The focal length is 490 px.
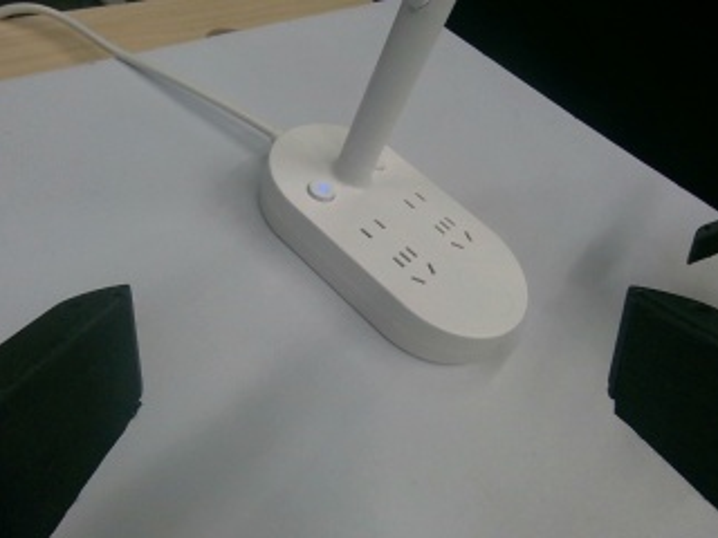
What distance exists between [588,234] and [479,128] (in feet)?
0.435

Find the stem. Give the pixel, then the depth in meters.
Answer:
[382,90], 0.245 meters

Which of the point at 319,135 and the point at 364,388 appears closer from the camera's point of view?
the point at 364,388

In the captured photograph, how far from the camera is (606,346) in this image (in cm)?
33.0

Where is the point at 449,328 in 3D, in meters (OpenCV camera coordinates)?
(0.045, 0.030, 0.248)

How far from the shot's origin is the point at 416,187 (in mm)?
312

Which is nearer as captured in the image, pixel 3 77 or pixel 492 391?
pixel 492 391

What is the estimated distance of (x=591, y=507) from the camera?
0.252m

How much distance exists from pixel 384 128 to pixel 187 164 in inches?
4.96

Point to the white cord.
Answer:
(146,68)

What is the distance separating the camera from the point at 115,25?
0.397 metres

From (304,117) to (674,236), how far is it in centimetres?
34.3

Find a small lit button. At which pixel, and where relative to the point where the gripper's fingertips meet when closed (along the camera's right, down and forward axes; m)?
(321,191), offset (-0.024, -0.051, 0.161)

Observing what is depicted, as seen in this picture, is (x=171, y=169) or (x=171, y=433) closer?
(x=171, y=433)

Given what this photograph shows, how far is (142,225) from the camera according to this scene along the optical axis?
25.8cm

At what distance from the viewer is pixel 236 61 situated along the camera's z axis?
385mm

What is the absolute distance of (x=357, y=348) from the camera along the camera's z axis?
10.23 inches

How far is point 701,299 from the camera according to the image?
403mm

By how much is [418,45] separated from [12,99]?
9.57 inches

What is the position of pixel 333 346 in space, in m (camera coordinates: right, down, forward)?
(-0.014, 0.041, 0.256)
